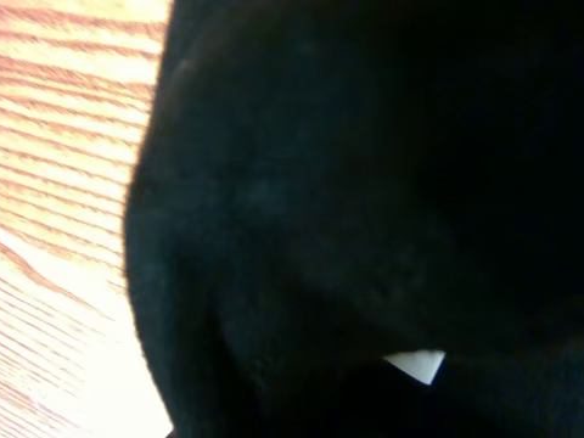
Seen from the camera, the spot at pixel (41, 83) lies at a depth of 14.5 centimeters.
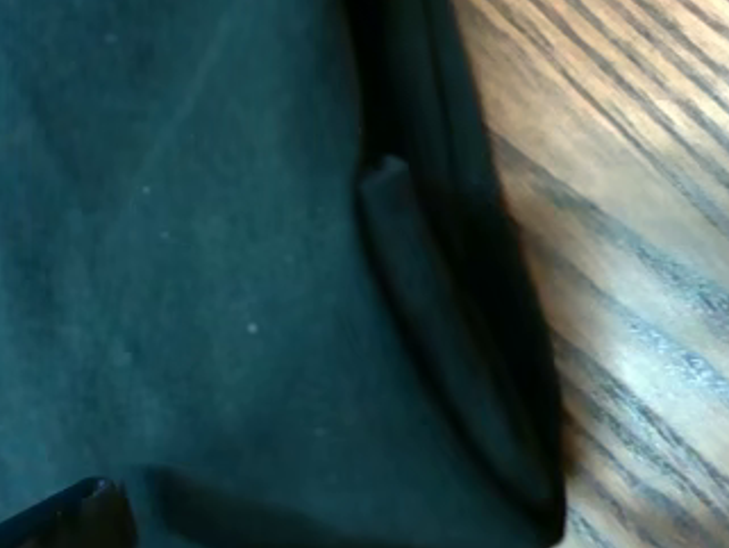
Seen from the camera, the spot at pixel (344, 237) lies at a depth of 12.6 centimeters.
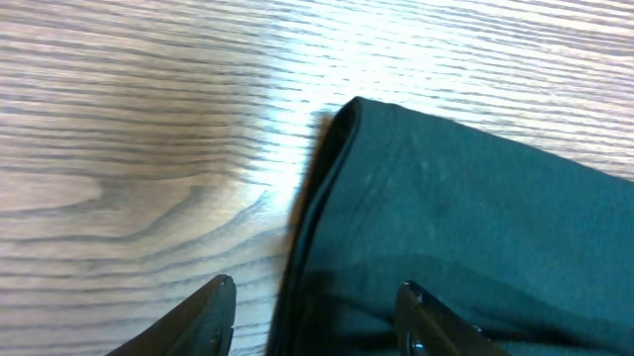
Seen from the camera, the spot at pixel (148, 51) lies at a depth of 12.8 centimeters.
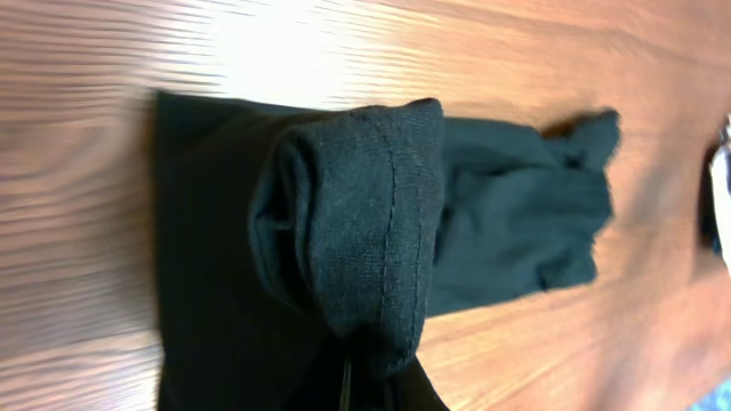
Seen from the camera, the spot at pixel (551, 276) lies at a depth of 35.8 centimeters.
